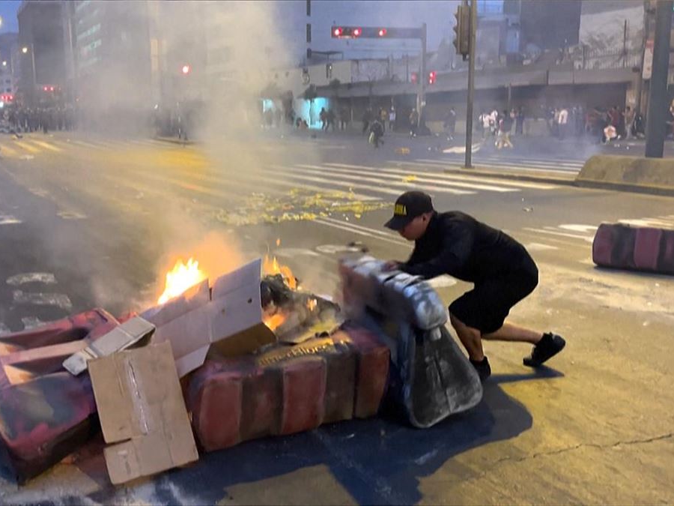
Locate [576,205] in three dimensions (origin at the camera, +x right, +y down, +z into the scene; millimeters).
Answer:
(3649, -733, 11286)

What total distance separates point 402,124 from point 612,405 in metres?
34.8

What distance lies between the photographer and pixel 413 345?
3.36m

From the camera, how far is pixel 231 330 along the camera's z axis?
10.5 feet

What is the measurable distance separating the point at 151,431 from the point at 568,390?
7.30ft

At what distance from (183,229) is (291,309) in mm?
5407

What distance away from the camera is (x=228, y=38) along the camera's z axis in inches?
590

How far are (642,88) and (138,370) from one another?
2892cm

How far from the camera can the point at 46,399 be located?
9.60 ft

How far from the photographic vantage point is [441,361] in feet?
11.2

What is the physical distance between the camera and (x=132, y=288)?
605 centimetres

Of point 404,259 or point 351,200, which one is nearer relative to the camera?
point 404,259

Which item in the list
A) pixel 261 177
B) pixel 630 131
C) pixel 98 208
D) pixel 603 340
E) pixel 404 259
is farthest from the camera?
pixel 630 131

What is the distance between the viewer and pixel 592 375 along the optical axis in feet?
13.6

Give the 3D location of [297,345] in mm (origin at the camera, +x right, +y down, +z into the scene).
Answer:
(-187, 436, 3430)

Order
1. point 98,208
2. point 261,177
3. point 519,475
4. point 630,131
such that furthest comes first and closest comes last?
point 630,131 → point 261,177 → point 98,208 → point 519,475

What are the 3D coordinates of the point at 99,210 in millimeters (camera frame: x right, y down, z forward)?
(-3517, -634, 10601)

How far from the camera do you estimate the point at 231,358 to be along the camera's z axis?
10.6ft

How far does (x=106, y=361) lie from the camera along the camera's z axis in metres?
2.99

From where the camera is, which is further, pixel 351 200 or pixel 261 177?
pixel 261 177

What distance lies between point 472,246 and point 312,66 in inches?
1038

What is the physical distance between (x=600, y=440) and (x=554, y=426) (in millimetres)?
220

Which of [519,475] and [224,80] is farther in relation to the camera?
[224,80]
